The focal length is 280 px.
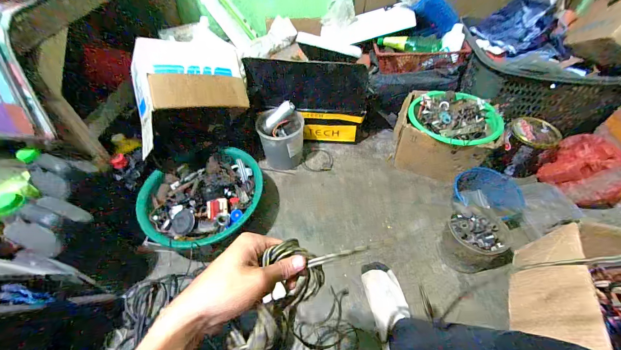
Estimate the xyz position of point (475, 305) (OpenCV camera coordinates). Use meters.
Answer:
(0.412, 0.324, 0.687)

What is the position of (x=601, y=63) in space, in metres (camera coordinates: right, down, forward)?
(0.939, -0.360, 0.890)

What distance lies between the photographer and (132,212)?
2.659 feet

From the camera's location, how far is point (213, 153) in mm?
892

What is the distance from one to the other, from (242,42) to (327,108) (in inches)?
16.77

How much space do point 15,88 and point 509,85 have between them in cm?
132.5

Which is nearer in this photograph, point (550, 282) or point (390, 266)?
point (550, 282)

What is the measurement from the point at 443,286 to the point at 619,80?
866 mm

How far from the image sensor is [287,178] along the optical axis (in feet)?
3.30

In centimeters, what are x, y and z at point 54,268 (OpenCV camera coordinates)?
(-59.2, 21.5, 63.7)

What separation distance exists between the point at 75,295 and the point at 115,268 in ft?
0.33

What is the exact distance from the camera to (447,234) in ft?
2.46

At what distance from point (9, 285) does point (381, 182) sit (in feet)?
3.23

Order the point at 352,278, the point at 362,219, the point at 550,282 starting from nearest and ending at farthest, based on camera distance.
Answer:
1. the point at 550,282
2. the point at 352,278
3. the point at 362,219

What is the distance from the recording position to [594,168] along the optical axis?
2.782 ft

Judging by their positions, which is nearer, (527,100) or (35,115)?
(35,115)

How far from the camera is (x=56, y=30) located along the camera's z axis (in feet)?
2.10

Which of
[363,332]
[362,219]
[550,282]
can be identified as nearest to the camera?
[550,282]

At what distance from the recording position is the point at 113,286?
74.4 centimetres

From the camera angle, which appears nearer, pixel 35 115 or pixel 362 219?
pixel 35 115

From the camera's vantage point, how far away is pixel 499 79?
3.043ft

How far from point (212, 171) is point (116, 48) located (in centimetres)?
47.6

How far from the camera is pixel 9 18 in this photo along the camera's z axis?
0.52 m
